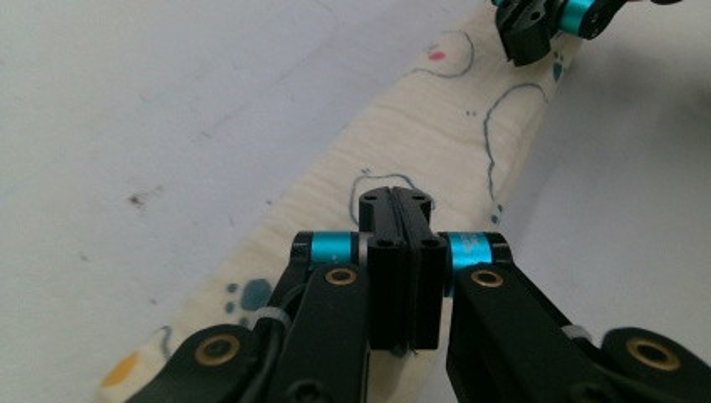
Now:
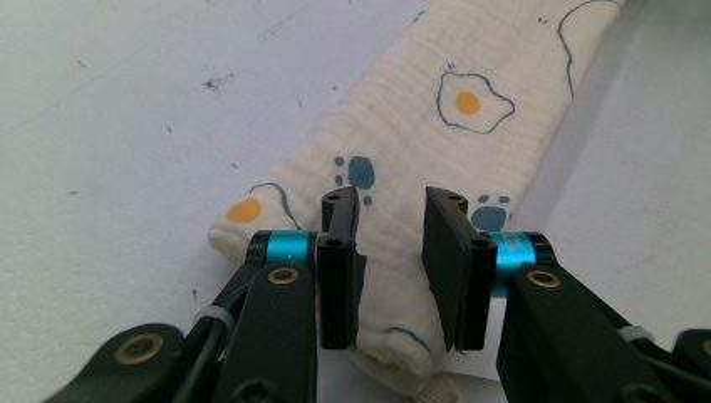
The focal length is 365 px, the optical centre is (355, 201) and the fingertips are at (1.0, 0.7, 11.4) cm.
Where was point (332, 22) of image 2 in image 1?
[273, 123]
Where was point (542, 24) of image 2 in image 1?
[469, 117]
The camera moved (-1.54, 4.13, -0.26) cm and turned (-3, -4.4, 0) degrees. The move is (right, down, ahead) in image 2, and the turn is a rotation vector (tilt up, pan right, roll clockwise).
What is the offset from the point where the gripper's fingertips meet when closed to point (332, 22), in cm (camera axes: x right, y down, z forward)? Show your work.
In image 1: (273, 123)
Lens distortion: small
Corrected for the turn = (273, 123) rotated by (3, 4.4, 0) degrees = (301, 104)
Disparity in y = 104 - 22 = 82 px
Pixels from centre = 104 - 201 = -97 px
Depth = (focal length * move down - pixels from centre * move ahead) / disparity = (365 * 4.13 - (-97) * (-0.26)) / 82 = (1507.45 - 25.22) / 82 = 1482.23 / 82 = 18.1 cm
Right of the camera = (x - centre x) * depth / focal length = (332 - 355) * 18.1 / 365 = -1.1 cm
Down from the camera = (y - centre y) * depth / focal length = (22 - 201) * 18.1 / 365 = -8.9 cm
From the fingertips = (right, down, depth) - fingertips = (-1.1, -8.9, 18.1) - (1.0, 0.7, 11.4) = (-2.1, -9.6, 6.7) cm
Would the fingertips close on that exact spot? no
